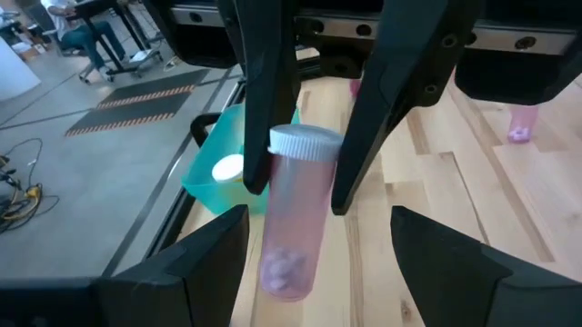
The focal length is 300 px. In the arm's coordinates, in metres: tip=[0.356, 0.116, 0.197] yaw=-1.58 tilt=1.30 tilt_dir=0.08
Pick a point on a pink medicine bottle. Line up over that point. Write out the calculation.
Pink medicine bottle: at (304, 148)
Going straight down, the gripper lands at: (320, 217)
Error right in the image ≈ 0.003 m
Error up in the image ≈ -0.002 m
Image right, in the arm's axes = (cos(yaw), sin(yaw)) = (cos(-1.58), sin(-1.58)) = (-0.009, -1.000)
Image up, in the arm's axes = (-sin(yaw), cos(yaw)) = (1.000, -0.009)
Move = error right × image right + error up × image up = 0.003 × (-0.009, -1.000) + (-0.002) × (1.000, -0.009) = (-0.002, -0.003) m
New position = tip + move = (0.356, 0.116) + (-0.002, -0.003) = (0.354, 0.113) m
Length of the move = √((-0.002)² + (-0.003)²) = 0.004 m
Already lined up (within 0.02 m)? 0.004 < 0.02, so yes
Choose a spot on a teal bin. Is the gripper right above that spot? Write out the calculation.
Teal bin: at (219, 195)
Going straight down, the gripper lands at: (320, 217)
Error right in the image ≈ -0.147 m
Error up in the image ≈ 0.195 m
Image right, in the arm's axes = (cos(yaw), sin(yaw)) = (cos(-1.58), sin(-1.58)) = (-0.009, -1.000)
Image up, in the arm's axes = (-sin(yaw), cos(yaw)) = (1.000, -0.009)
Move = error right × image right + error up × image up = -0.147 × (-0.009, -1.000) + 0.195 × (1.000, -0.009) = (0.196, 0.145) m
New position = tip + move = (0.356, 0.116) + (0.196, 0.145) = (0.552, 0.261) m
Length of the move = √(0.196² + 0.145²) = 0.244 m
Lined up (within 0.02 m)? 0.244 ≥ 0.02, so no
